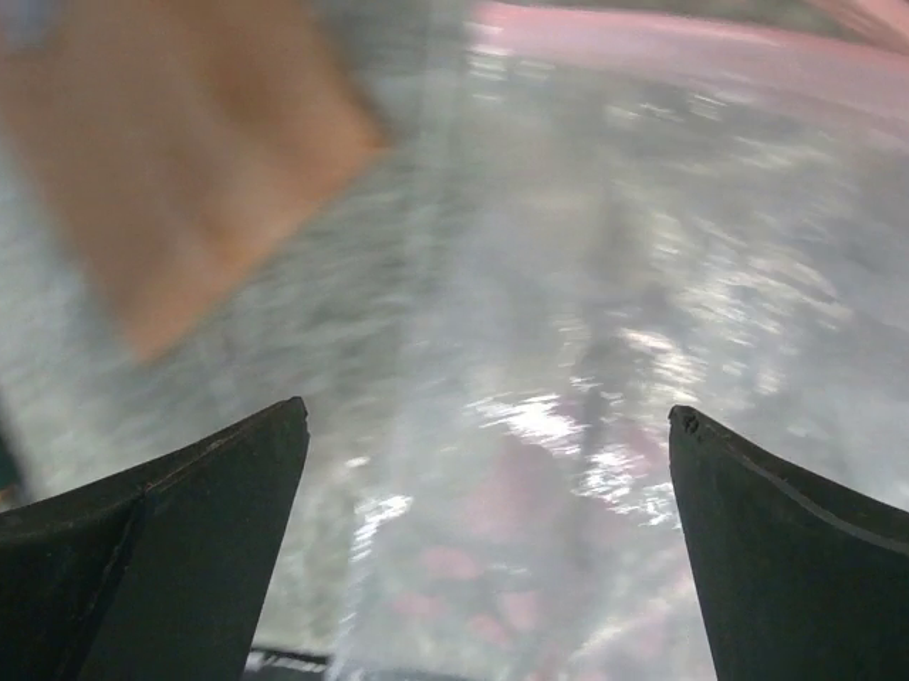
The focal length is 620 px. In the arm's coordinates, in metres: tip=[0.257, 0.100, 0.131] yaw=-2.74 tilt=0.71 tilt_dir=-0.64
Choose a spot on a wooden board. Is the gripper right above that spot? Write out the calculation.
Wooden board: at (192, 128)
Going straight down, the gripper lands at: (613, 310)
Gap right in the image ≈ -0.213 m
Gap up in the image ≈ 0.077 m
Image right, in the arm's axes = (cos(yaw), sin(yaw)) = (cos(-2.74), sin(-2.74)) = (-0.920, -0.391)
Image up, in the arm's axes = (-sin(yaw), cos(yaw)) = (0.391, -0.920)
Move = gap right × image right + gap up × image up = -0.213 × (-0.920, -0.391) + 0.077 × (0.391, -0.920) = (0.226, 0.012) m
New position = tip + move = (0.257, 0.100) + (0.226, 0.012) = (0.483, 0.112) m
Length of the move = √(0.226² + 0.012²) = 0.226 m
Lined up (within 0.02 m)? 0.226 ≥ 0.02, so no
